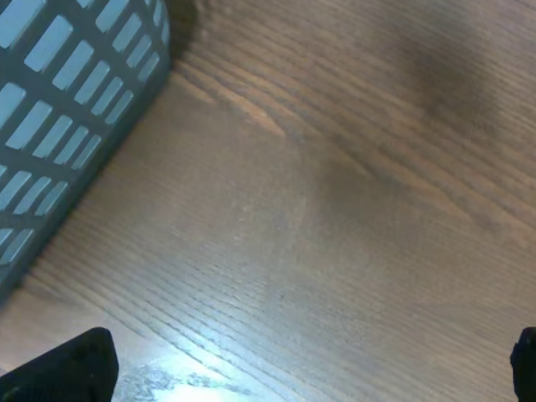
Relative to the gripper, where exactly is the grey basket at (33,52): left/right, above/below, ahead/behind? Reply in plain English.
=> Reaching the grey basket means the fingers travel 11.9 cm to the left, 5.4 cm up and 11.7 cm forward.
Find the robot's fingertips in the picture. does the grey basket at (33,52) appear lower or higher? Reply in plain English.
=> The grey basket at (33,52) is higher in the picture.
